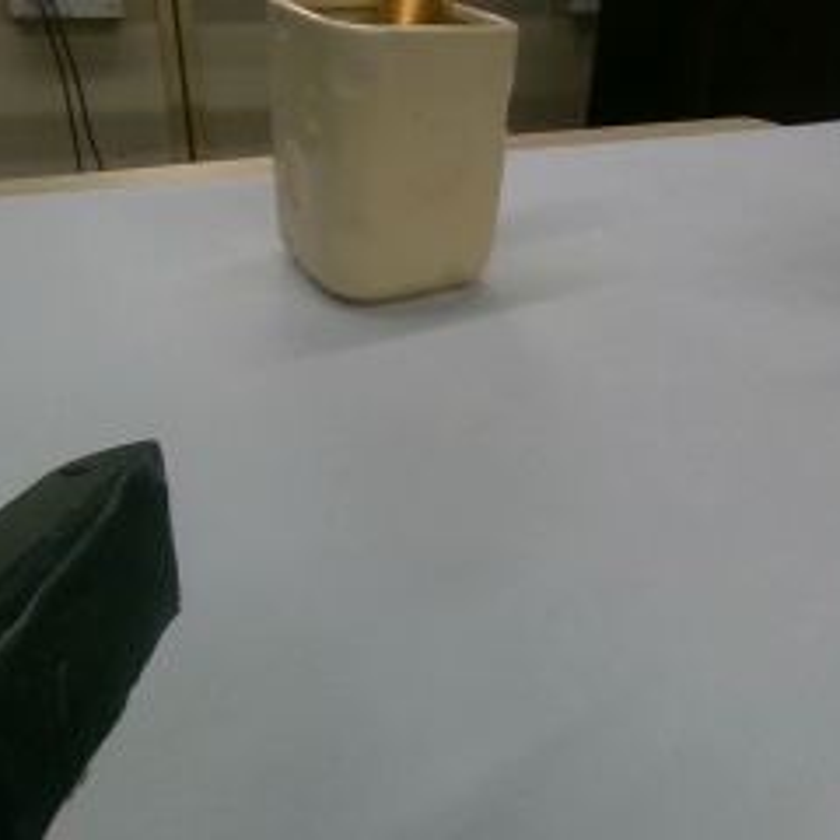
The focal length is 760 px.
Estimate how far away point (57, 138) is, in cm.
130.0
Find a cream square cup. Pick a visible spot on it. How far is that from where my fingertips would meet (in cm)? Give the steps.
Where the fingertips would meet: at (518, 463), depth ≈ 11.2 cm
Cream square cup: at (390, 92), depth ≈ 27.0 cm
Forward = object depth - fingertip depth = 27.0 - 11.2 = 15.8 cm
Right of the fingertips ≈ -3.1 cm
Down from the fingertips ≈ -12.3 cm
Straight-line distance = sqrt(forward^2 + right^2 + down^2) = sqrt(15.8^2 + (-3.1)^2 + (-12.3)^2) = 20.3 cm
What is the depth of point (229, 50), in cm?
139.4
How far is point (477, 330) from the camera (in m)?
0.314
